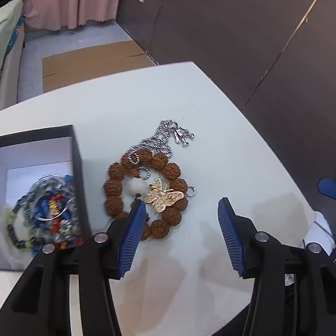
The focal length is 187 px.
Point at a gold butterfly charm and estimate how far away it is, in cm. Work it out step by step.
Pixel: (163, 196)
Edges: (149, 185), (172, 204)
Apparent size = sqrt((172 - 149)^2 + (204 - 185)^2) = 30 px
True size: about 3.1 cm
Depth = focal length * true size / apparent size = 187 * 3.1 / 30 = 19.3 cm
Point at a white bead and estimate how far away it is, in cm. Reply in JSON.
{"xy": [136, 187], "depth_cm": 17.8}
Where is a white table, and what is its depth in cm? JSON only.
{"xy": [110, 104], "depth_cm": 23.7}
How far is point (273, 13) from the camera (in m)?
0.425
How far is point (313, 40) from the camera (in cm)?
37.5
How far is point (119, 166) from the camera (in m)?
0.181
